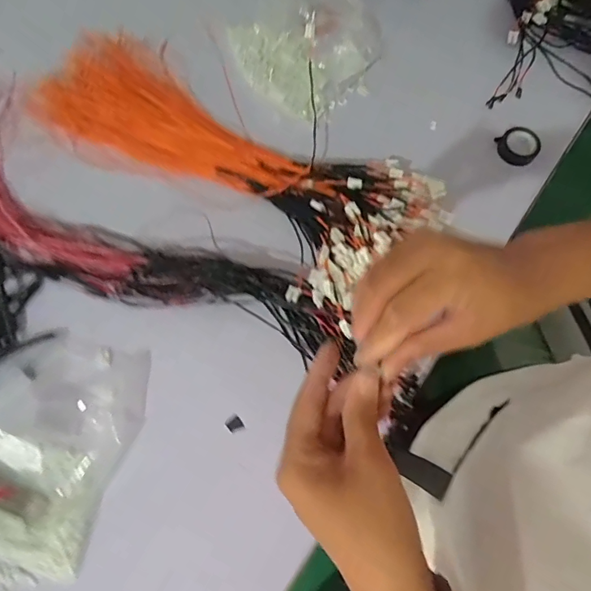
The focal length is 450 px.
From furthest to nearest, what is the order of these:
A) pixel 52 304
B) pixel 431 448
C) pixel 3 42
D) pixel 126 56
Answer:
pixel 3 42 → pixel 126 56 → pixel 52 304 → pixel 431 448

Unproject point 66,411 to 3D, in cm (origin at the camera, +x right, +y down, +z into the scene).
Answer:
(-26.6, 13.5, 52.0)

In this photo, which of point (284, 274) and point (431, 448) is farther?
point (284, 274)

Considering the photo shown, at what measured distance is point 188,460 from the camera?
0.531 metres

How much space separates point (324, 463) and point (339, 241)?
346 mm

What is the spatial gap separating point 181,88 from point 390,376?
0.594 m

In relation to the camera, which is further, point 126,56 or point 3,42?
point 3,42

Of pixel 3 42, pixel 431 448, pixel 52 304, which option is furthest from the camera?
pixel 3 42

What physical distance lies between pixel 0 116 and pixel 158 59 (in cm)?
25.2

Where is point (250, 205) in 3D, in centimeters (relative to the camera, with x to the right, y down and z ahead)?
(-6.3, -12.6, 62.5)

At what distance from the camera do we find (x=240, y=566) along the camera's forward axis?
51.0 cm

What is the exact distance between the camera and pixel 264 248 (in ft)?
2.021

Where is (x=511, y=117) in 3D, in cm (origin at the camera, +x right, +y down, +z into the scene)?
(33.6, -27.6, 69.5)

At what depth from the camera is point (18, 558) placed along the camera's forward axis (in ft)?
1.558

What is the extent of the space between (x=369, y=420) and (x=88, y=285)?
458 millimetres

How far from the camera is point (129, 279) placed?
22.79 inches

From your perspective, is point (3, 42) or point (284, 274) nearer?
point (284, 274)

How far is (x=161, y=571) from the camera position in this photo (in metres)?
0.495

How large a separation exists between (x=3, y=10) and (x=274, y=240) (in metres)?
1.001

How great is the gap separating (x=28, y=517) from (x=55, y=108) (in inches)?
21.83

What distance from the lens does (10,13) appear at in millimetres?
1067

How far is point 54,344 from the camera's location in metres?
0.557

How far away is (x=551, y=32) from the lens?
73.2 centimetres
